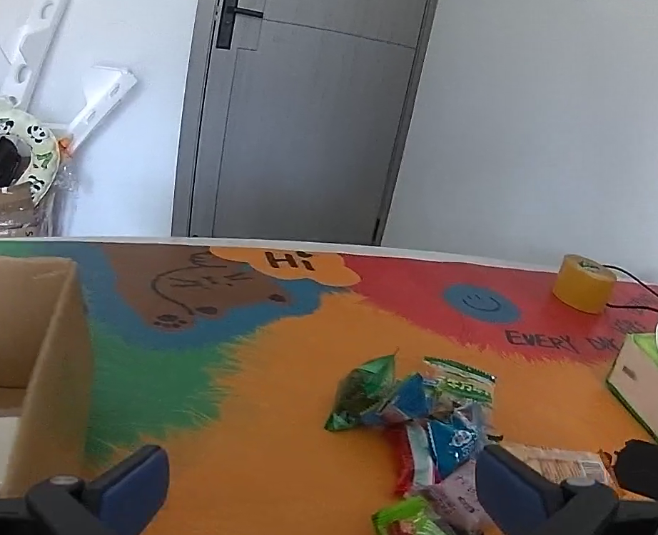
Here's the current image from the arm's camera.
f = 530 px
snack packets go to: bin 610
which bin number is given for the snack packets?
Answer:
the snack packets go to bin 610.
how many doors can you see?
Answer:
there is one door.
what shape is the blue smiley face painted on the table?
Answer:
it's a round, slightly squashed oval.
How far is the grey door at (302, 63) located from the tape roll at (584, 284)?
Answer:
5.1ft
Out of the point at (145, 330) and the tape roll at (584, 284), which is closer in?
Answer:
The point at (145, 330)
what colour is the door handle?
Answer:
black
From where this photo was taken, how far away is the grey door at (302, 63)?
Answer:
6.3ft
